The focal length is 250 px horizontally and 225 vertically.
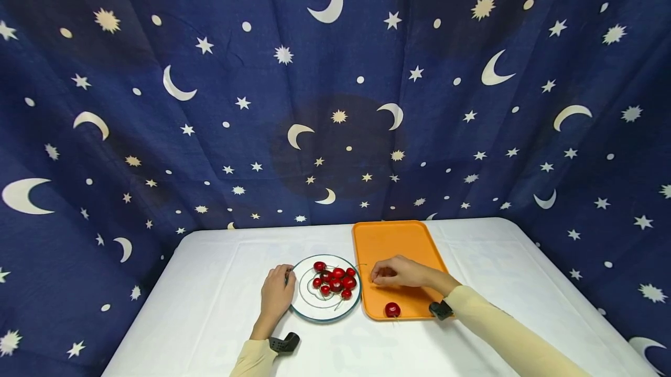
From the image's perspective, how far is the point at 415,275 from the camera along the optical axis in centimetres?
49.4

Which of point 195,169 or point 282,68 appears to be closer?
point 282,68

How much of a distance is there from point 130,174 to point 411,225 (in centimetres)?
76.3

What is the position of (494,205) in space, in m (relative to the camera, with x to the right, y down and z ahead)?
(0.502, 0.059, 0.730)

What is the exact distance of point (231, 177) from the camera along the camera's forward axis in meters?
0.61

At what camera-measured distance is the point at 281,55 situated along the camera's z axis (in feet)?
1.42

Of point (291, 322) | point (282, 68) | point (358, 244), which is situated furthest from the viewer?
point (358, 244)

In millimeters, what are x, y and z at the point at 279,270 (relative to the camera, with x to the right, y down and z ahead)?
(-110, 219, 583)

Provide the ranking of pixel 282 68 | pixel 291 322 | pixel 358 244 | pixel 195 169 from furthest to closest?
pixel 358 244
pixel 195 169
pixel 291 322
pixel 282 68

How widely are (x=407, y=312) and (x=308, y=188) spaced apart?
389 mm

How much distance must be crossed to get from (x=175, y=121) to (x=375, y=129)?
0.42 meters

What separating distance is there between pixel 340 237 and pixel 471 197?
1.294ft

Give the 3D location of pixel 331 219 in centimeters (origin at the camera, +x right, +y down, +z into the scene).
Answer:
(1.8, 10.8, 75.4)

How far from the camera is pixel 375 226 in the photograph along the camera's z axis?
0.73 metres

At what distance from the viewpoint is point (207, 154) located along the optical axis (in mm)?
569

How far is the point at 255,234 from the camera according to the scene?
29.63 inches

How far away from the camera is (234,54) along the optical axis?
0.42 m

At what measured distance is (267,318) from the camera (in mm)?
485

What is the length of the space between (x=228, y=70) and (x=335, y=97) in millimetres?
205

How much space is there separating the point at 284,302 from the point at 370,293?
0.640 feet

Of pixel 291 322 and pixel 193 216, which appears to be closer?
pixel 291 322

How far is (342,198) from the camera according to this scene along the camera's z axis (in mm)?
698

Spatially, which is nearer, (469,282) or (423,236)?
(469,282)
